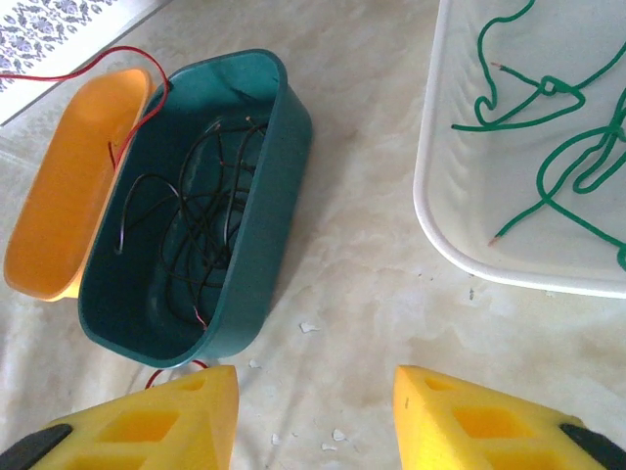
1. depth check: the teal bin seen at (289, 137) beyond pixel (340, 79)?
Nope
